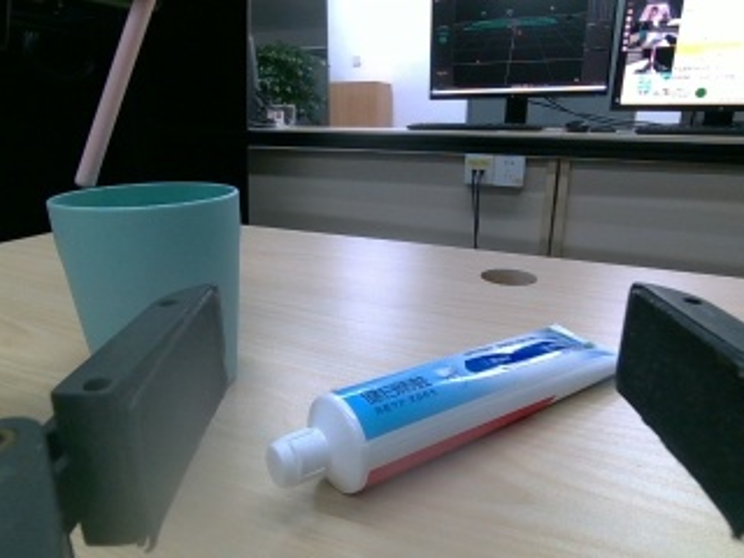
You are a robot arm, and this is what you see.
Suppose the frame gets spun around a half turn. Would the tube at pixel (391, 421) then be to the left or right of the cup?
Left
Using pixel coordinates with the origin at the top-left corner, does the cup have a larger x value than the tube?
No
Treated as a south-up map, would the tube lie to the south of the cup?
No
